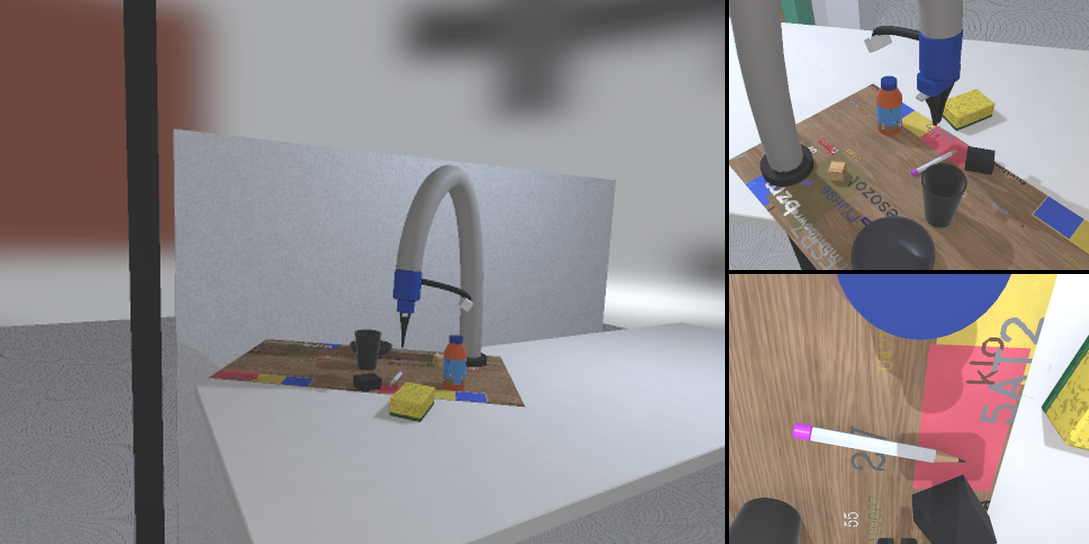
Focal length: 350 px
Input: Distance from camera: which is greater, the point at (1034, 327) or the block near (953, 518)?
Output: The block near (953, 518)
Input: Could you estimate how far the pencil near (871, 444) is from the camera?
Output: Approximately 21.5 cm
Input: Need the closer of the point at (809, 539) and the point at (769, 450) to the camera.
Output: The point at (769, 450)
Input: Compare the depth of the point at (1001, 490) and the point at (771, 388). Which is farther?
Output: The point at (1001, 490)
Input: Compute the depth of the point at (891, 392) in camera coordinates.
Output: Approximately 20.5 cm
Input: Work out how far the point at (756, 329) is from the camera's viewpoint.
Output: Approximately 18.0 cm
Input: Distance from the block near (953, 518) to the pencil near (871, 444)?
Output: Approximately 7.5 cm
